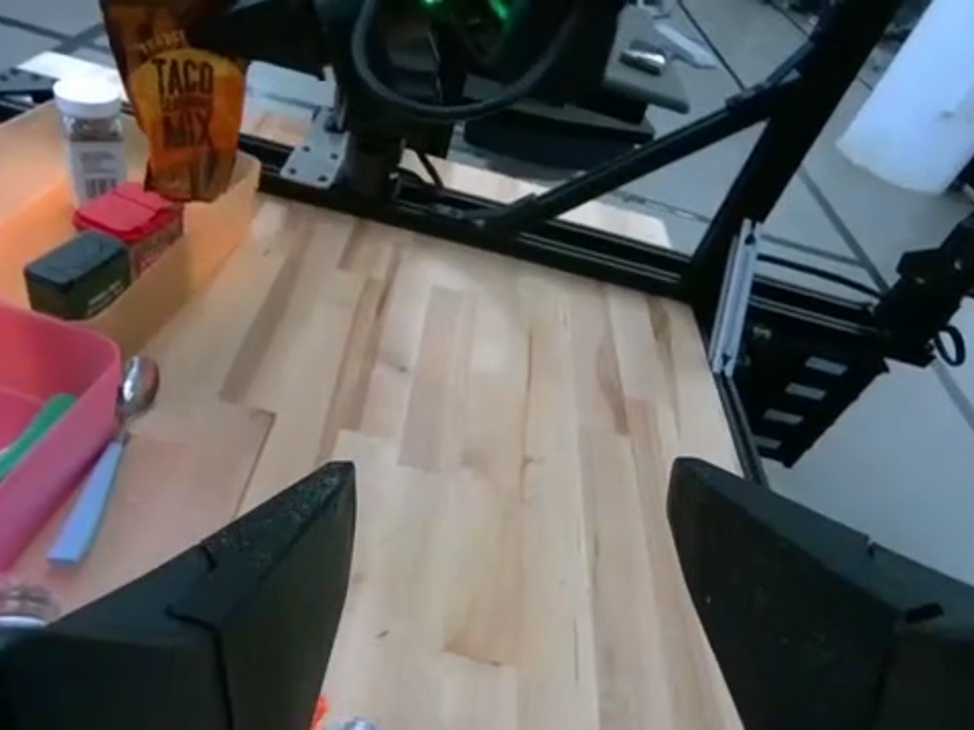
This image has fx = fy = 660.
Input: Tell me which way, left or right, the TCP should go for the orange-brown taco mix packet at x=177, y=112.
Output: Left
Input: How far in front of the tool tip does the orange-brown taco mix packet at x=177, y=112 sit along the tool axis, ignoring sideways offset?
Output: Approx. 31.5 cm
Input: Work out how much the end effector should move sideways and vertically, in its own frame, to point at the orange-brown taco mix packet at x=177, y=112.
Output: Left: 17.5 cm and up: 6.7 cm
